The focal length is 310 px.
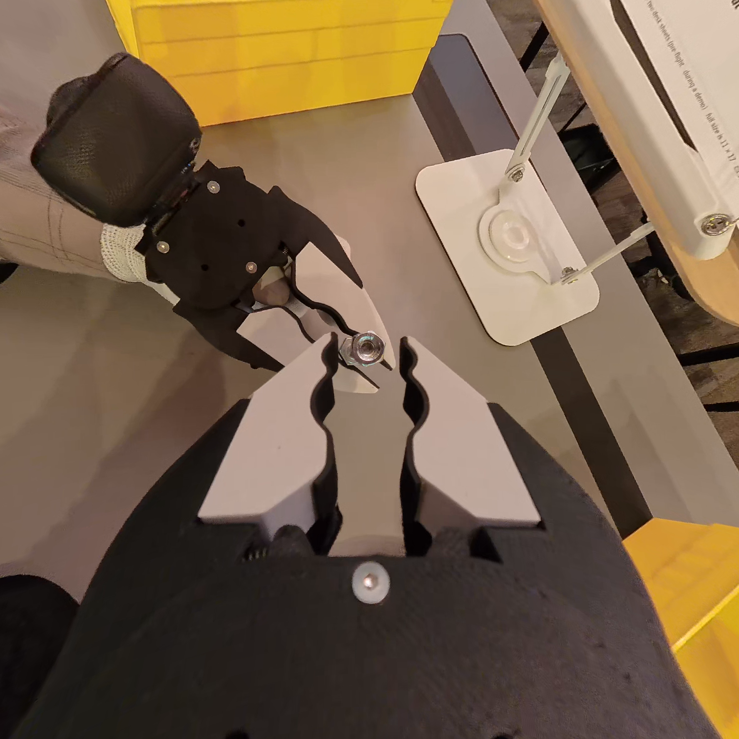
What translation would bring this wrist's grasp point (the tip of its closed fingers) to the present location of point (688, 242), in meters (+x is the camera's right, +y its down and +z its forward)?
(0.188, -0.060, 0.030)

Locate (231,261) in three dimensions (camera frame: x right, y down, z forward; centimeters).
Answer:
(-7.4, -5.7, 16.6)

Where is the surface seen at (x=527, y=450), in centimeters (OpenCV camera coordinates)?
(4.0, 2.1, 7.8)

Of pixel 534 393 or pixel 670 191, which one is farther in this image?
pixel 534 393

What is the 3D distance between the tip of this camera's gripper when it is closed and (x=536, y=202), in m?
0.355

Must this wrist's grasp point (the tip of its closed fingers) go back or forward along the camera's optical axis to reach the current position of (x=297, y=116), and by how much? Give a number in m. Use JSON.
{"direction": "forward", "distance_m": 0.186}

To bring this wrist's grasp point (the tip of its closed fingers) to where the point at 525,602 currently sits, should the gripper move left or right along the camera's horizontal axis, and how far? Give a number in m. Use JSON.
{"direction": "right", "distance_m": 0.024}

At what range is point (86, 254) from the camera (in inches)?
8.00

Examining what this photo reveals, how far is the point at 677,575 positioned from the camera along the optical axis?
0.789ft

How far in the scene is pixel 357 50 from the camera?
0.298 metres

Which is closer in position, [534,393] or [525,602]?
[525,602]

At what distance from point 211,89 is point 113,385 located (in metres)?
0.275

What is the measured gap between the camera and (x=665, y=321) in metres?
1.875

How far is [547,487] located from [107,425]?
0.990 ft

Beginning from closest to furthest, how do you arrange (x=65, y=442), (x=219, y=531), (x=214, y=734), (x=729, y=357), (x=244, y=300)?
1. (x=214, y=734)
2. (x=219, y=531)
3. (x=244, y=300)
4. (x=65, y=442)
5. (x=729, y=357)

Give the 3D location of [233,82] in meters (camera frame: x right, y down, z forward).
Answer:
(-0.123, -0.261, 0.282)

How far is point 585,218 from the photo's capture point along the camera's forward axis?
39.6 centimetres

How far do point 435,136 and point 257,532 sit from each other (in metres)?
0.452

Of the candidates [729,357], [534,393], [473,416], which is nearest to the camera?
[473,416]

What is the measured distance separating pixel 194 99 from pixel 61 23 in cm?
17.0

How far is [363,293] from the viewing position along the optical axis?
0.188 metres

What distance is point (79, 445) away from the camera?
9.35 inches

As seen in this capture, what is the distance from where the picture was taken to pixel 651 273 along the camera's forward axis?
1.796m

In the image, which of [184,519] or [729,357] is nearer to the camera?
[184,519]

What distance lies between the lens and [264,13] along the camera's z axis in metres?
0.241

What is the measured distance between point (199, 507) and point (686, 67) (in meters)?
0.319

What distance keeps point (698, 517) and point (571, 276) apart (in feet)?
0.983
